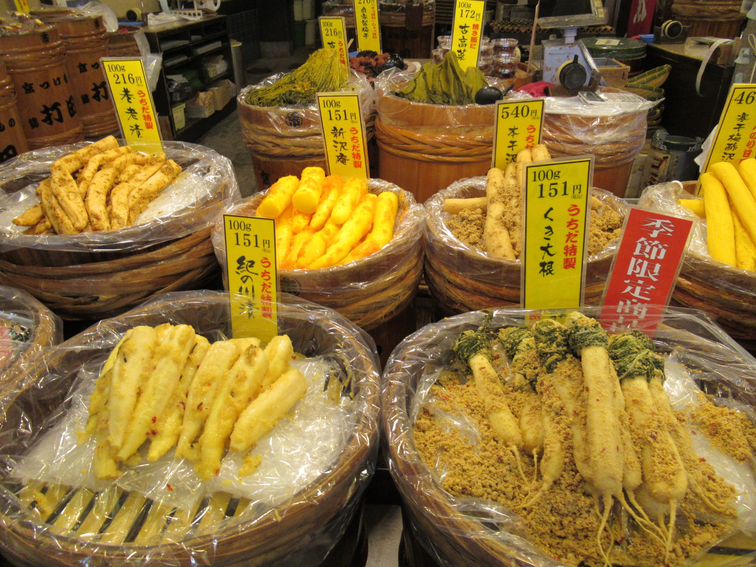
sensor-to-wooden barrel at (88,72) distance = 7.4 ft
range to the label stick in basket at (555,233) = 3.3 ft
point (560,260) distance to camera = 3.3 ft
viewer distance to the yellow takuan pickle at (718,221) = 4.0 ft
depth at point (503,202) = 4.1 ft
